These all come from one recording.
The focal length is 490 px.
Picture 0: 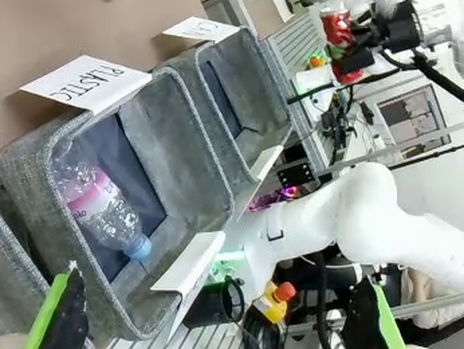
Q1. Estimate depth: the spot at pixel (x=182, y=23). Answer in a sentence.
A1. Looking through the camera, the spot at pixel (x=182, y=23) is about 81.4 centimetres away.

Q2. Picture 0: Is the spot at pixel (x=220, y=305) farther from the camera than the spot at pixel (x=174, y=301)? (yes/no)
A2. Yes.

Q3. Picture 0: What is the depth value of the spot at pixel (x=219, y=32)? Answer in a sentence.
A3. From where the picture was taken, the spot at pixel (x=219, y=32) is about 79.2 centimetres away.

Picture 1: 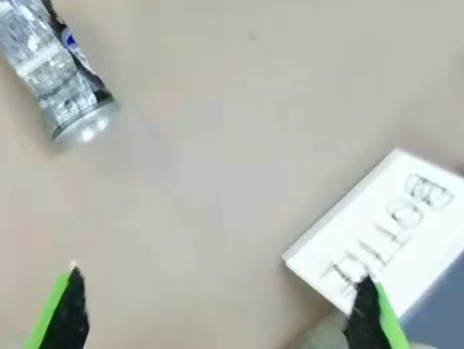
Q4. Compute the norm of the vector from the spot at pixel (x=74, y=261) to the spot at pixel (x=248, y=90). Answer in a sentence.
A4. The 3D distance between the spot at pixel (x=74, y=261) and the spot at pixel (x=248, y=90) comes to 17.8 centimetres.

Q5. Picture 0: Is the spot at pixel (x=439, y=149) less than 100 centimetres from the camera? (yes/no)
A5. No.

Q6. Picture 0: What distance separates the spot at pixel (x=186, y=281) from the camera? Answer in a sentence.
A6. The distance between the lens and the spot at pixel (x=186, y=281) is 53.2 centimetres.

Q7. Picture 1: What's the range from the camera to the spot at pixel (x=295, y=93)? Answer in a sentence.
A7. The distance between the camera and the spot at pixel (x=295, y=93) comes out to 37.3 centimetres.

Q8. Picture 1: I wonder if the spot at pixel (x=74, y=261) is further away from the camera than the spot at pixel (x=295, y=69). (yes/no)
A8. No.

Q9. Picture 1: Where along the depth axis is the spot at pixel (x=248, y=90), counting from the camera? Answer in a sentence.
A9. The depth of the spot at pixel (x=248, y=90) is 36.4 centimetres.

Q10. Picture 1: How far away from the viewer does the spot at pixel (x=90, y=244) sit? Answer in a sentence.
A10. Looking through the camera, the spot at pixel (x=90, y=244) is about 32.2 centimetres away.

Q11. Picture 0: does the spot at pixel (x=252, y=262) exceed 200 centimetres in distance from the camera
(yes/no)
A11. No.

